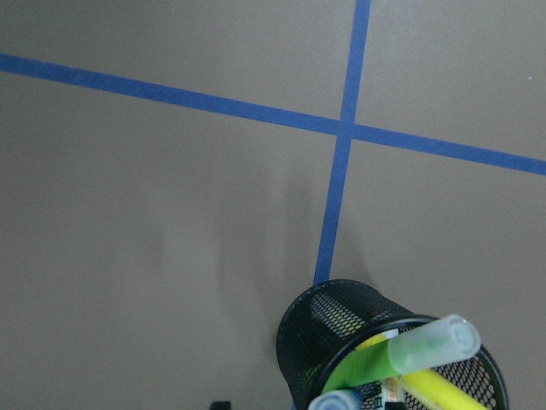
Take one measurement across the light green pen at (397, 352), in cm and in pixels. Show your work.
Physical size ≈ 1.5 cm
Endpoints: (394, 338), (403, 374)
Size in pixels = √((403 − 394)² + (374 − 338)²) = 37 px
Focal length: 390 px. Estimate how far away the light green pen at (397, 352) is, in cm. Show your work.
Distance = focal length × physical size / size in pixels = 390 × 1.5 / 37 = 15.8 cm
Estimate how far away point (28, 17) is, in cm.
23.1
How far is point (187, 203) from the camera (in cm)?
24.3
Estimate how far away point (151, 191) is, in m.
0.240
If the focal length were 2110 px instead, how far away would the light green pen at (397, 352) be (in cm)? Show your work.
Distance = focal length × physical size / size in pixels = 2110 × 1.5 / 37 = 85.5 cm
